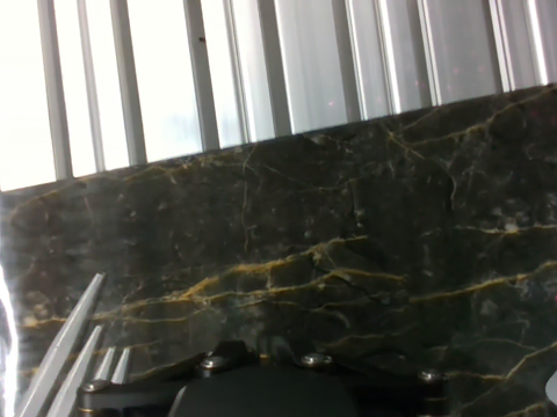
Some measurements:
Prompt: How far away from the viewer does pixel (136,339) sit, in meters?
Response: It's roughly 0.273 meters from the lens.

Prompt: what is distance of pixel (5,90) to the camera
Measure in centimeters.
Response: It's about 28.2 centimeters away.

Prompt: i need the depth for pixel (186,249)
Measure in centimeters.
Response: 27.5 centimeters.

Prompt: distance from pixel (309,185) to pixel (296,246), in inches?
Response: Estimated: 1.3 inches.

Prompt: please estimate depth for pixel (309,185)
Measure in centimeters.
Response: I'd say 27.7 centimeters.

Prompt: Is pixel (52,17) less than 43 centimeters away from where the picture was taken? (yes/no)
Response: yes

